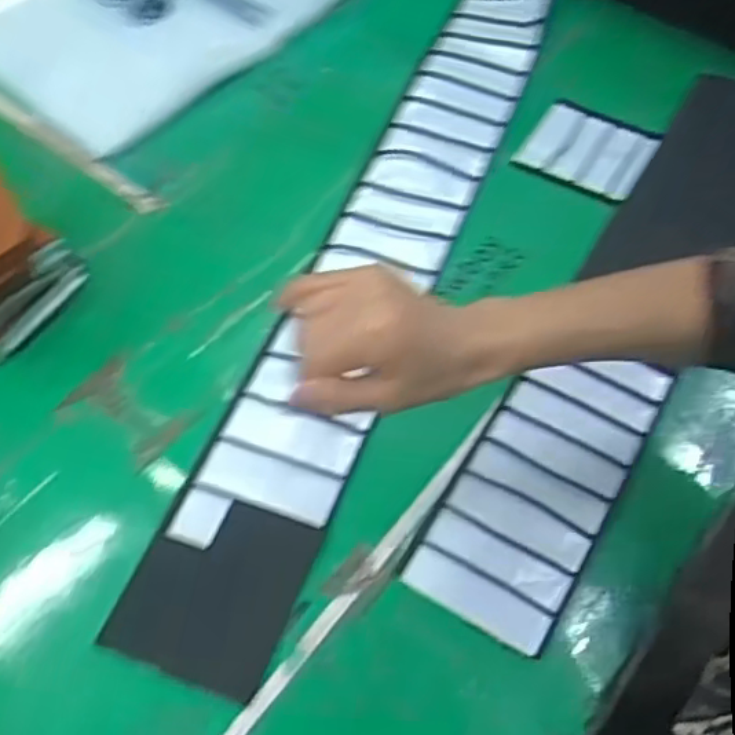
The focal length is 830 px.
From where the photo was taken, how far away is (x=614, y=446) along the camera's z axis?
554 mm

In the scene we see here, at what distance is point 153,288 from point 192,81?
33.7 centimetres

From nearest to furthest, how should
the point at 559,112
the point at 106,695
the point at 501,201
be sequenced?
the point at 106,695
the point at 501,201
the point at 559,112

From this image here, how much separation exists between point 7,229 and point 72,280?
3.36 inches

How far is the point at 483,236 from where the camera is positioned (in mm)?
655

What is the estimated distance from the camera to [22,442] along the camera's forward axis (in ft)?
2.027

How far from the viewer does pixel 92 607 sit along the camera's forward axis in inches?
19.47

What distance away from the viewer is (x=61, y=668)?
1.586 ft

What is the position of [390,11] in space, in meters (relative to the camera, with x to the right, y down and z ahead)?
(0.023, -0.362, 0.839)

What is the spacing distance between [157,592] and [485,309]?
0.847ft

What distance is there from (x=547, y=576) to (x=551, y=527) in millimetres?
33

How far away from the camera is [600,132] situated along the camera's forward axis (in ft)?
2.392

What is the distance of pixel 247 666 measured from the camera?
1.571 ft

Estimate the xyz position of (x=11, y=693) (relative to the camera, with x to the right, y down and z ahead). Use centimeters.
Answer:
(-20.5, 18.8, 48.2)

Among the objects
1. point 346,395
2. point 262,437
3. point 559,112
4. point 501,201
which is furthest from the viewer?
point 559,112

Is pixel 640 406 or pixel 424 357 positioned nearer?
pixel 424 357

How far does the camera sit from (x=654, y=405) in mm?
577

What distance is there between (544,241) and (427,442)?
195mm

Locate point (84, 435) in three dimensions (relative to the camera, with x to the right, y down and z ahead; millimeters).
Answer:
(-190, 46, 560)

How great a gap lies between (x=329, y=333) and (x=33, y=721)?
0.285m

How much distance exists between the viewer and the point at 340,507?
1.737ft

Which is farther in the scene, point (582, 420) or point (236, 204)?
point (236, 204)

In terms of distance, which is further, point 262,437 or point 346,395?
point 262,437
